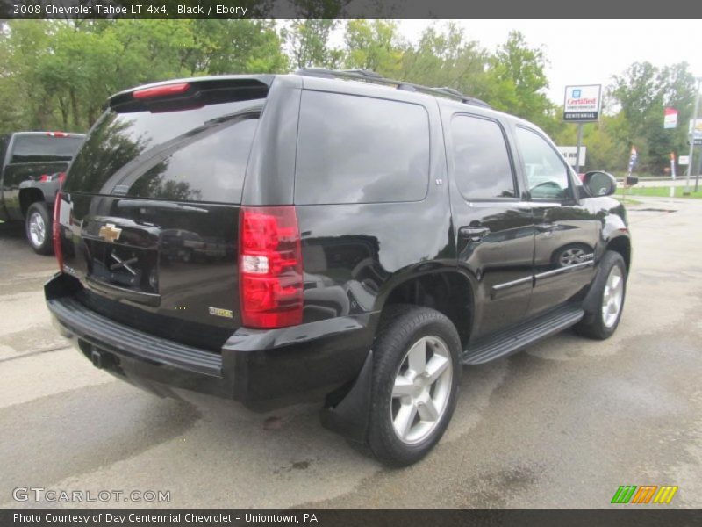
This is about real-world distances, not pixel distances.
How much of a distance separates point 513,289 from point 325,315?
5.46 ft

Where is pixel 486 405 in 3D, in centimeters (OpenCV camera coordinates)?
(91, 96, 354)

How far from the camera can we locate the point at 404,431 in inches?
107

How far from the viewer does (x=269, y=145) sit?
2.17 meters

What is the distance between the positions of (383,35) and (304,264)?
31.7 m

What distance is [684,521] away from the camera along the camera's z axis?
95.4 inches

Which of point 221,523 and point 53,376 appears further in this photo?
point 53,376

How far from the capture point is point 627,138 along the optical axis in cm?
7581

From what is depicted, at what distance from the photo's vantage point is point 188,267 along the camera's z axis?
229 centimetres

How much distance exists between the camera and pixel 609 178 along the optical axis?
14.7ft

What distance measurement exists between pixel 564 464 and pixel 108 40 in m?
14.6

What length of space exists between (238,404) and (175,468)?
848 mm

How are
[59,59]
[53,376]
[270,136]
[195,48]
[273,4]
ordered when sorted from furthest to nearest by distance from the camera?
[273,4] > [195,48] > [59,59] > [53,376] > [270,136]

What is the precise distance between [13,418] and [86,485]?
0.99 metres

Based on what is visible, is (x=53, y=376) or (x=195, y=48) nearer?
(x=53, y=376)

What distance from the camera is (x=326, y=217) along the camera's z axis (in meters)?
2.29

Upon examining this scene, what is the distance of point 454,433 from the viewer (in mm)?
3154

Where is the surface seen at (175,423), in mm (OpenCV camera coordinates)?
(-1063, 968, 3170)

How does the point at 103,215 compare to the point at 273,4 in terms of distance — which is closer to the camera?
the point at 103,215

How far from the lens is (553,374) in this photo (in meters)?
4.08

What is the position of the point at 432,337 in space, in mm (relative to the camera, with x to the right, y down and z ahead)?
(434, 397, 2805)

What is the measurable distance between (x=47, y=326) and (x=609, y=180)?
5202 mm

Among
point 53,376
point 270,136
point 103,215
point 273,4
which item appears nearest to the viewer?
point 270,136
